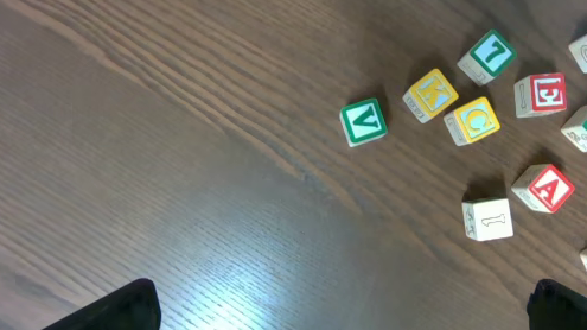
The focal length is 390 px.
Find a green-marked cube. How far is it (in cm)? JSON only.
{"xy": [363, 122], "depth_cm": 30.5}
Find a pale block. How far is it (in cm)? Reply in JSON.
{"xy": [486, 213], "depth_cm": 30.5}
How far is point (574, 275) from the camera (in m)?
0.336
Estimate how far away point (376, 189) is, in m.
0.334
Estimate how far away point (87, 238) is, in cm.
32.6
